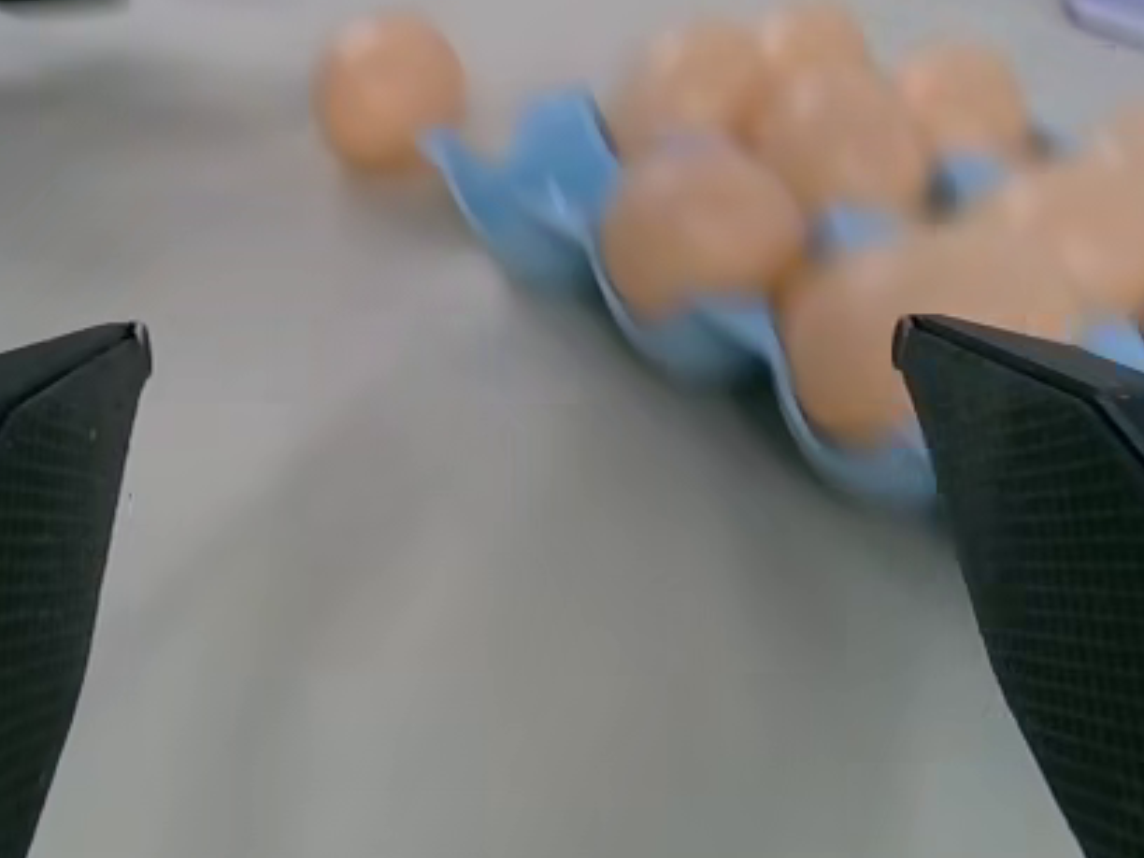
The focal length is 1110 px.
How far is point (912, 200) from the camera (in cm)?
26.1
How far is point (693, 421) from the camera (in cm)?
23.1
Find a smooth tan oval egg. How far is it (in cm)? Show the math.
Pixel: (839, 135)
Edges: (755, 143), (923, 143)
Size in pixels = 923 - 755 = 168 px
Physical size ≈ 4.0 cm
Depth = focal length * physical size / size in pixels = 1110 * 4.0 / 168 = 26.4 cm
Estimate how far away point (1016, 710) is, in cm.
8.3
